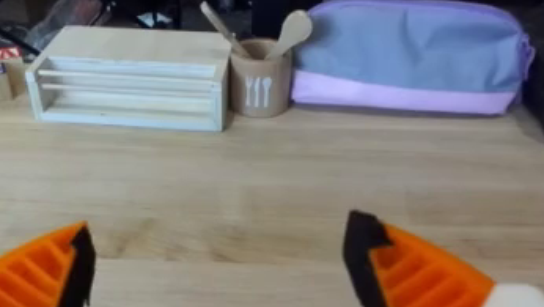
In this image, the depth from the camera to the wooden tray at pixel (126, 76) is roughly 55.2 cm.
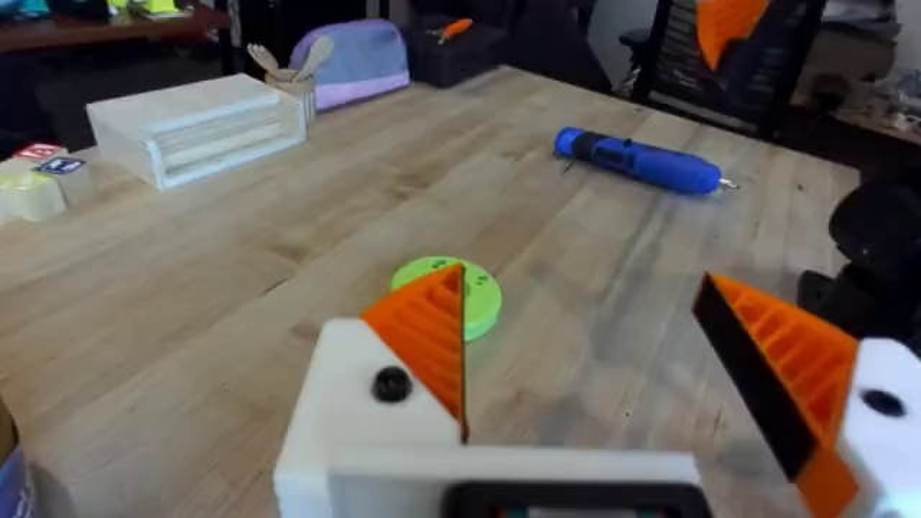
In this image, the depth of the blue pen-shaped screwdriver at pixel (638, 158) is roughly 66.3 cm.
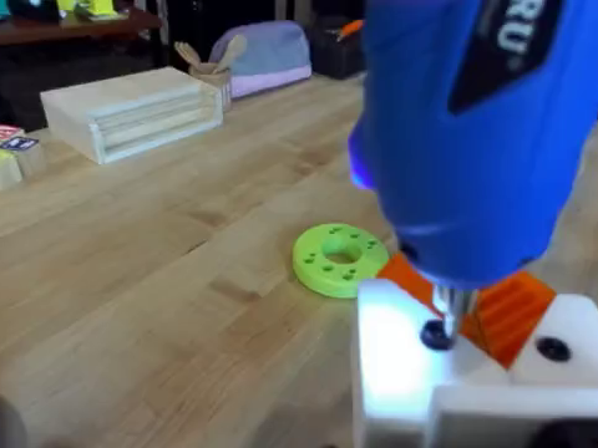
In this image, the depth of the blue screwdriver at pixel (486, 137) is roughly 10.1 cm.
